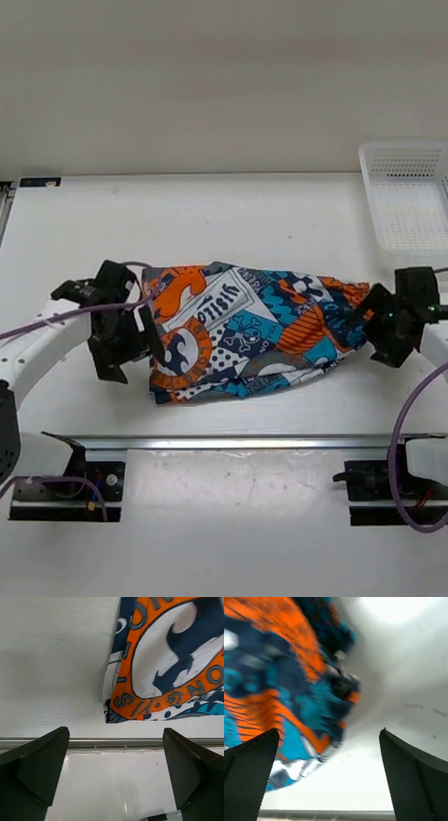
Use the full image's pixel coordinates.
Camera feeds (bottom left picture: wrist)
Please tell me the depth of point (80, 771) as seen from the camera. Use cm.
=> 31.7
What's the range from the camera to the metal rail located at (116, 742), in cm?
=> 28.4
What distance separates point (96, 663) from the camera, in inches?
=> 6.9
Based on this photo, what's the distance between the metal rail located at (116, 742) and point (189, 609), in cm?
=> 20.0
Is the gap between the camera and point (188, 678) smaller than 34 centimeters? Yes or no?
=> yes
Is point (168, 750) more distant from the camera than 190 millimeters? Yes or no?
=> no
